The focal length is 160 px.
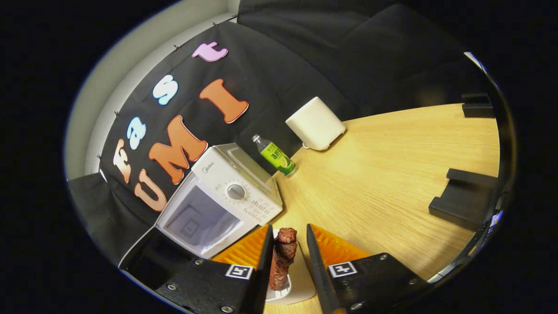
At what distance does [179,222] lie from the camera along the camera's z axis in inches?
17.65

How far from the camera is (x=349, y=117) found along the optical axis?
79.3cm

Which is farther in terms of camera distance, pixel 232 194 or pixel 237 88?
pixel 237 88

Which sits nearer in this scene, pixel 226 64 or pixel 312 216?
pixel 312 216

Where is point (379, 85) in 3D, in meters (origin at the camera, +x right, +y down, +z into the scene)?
(0.480, -0.398, 0.541)

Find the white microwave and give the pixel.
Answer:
[240,174]

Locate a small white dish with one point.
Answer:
(300, 283)

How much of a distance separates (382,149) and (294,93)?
0.656 metres

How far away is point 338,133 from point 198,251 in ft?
2.150

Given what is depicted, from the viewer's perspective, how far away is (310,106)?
40.8 centimetres

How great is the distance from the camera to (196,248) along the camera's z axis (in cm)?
38.6

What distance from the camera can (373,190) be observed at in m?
0.182

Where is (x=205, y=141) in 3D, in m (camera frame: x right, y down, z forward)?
(-0.400, -0.098, 0.751)

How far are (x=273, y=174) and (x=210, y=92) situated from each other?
0.632 m

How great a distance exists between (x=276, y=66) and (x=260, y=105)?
0.291m

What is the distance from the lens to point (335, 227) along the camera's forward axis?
0.607ft

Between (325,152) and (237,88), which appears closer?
(325,152)

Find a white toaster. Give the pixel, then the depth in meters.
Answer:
[316,125], 0.419 meters

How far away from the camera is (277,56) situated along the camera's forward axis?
710mm

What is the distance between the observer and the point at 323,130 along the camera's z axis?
42.3 cm

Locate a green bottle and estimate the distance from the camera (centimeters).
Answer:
[275,157], 51.4 centimeters
